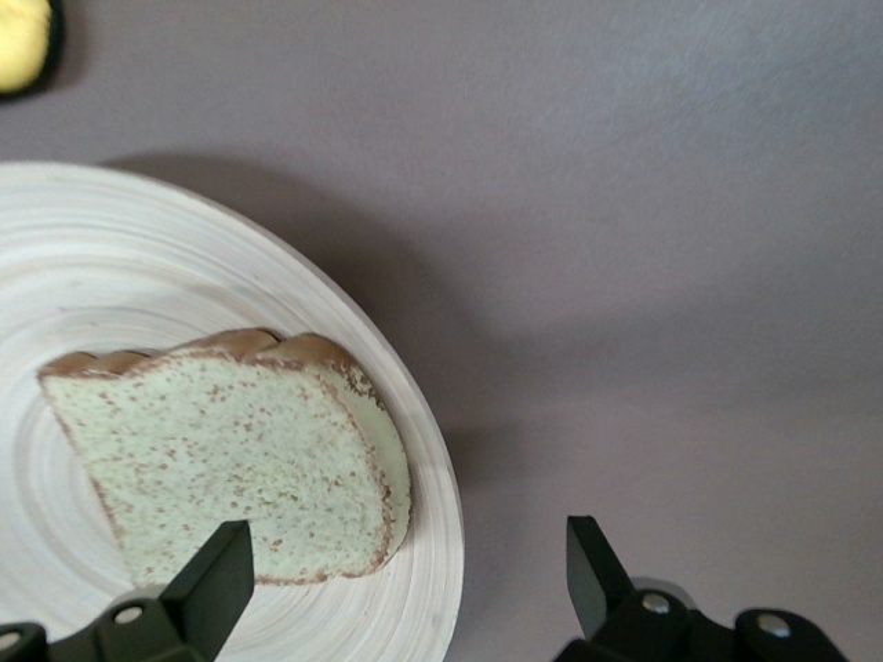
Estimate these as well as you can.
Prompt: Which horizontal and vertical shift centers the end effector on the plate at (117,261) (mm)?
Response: left: 114 and up: 82

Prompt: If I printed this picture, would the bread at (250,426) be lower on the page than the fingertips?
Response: no

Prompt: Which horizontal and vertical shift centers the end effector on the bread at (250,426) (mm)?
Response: left: 63 and up: 19

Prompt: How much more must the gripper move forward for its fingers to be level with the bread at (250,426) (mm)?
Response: 43

